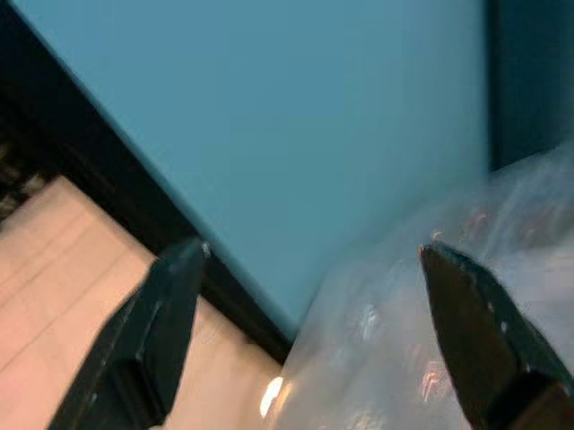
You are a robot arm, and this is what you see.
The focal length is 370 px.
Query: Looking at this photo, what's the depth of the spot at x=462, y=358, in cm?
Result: 9 cm.
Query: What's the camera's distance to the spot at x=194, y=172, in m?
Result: 0.26 m.
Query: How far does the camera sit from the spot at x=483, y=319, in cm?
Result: 8 cm.
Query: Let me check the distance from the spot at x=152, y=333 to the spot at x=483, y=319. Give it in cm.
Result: 7 cm.
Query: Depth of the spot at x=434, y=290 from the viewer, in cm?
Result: 10 cm.
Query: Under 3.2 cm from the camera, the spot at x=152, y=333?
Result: No.
